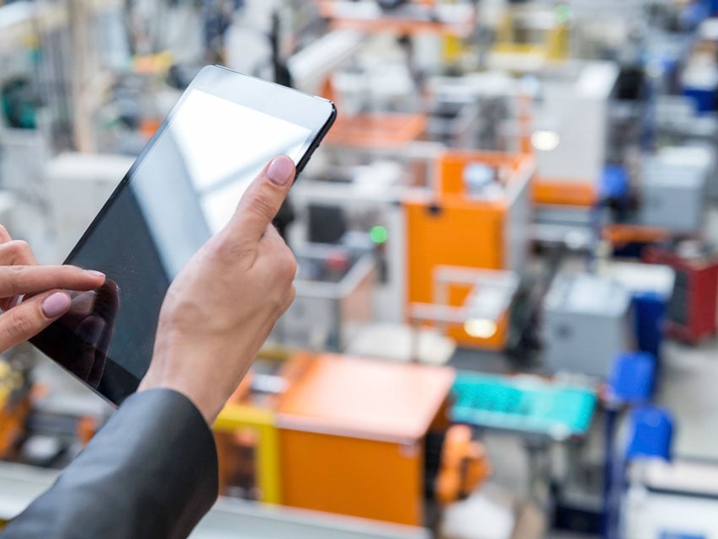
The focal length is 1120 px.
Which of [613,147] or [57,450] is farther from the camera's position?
[613,147]

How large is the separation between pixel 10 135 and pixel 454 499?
704 cm

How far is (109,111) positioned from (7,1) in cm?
270

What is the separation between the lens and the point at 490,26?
586 inches

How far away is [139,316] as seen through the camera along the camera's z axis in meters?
1.07

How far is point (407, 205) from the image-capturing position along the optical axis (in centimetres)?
922

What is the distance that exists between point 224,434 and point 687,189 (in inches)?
248

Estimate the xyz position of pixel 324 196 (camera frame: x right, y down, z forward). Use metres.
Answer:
(-0.28, -0.58, 8.90)

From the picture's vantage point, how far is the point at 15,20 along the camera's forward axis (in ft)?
36.5

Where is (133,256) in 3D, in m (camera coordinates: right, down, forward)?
(-0.23, -0.01, 1.12)

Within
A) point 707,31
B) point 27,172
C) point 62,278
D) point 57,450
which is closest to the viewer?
point 62,278

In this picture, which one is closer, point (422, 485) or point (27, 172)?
point (422, 485)

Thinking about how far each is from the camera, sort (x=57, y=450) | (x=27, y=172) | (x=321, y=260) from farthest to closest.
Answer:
(x=27, y=172)
(x=321, y=260)
(x=57, y=450)

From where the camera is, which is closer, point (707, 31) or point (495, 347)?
point (495, 347)

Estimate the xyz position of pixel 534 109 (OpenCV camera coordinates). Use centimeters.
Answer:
(182, -167, 1180)

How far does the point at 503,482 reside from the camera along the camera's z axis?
7518 millimetres

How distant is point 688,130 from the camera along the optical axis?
12604mm

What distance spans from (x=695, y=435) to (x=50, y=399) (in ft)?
14.7

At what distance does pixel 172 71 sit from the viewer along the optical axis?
8605mm

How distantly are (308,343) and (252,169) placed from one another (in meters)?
6.27

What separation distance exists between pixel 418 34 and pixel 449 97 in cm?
330

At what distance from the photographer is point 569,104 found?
11.4 meters

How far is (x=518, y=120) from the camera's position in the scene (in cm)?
1182
